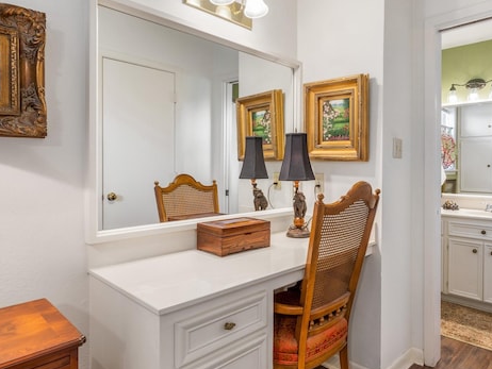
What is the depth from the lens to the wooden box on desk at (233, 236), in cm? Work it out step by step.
Edge pixels: (196, 241), (270, 232)
True size across the view: about 36.9 cm
Size in the image = sqrt((270 - 196)^2 + (241 - 232)^2) = 75 px
Focal length: about 350 px
Depth = focal length * true size / size in the image = 350 * 36.9 / 75 = 172.2 cm
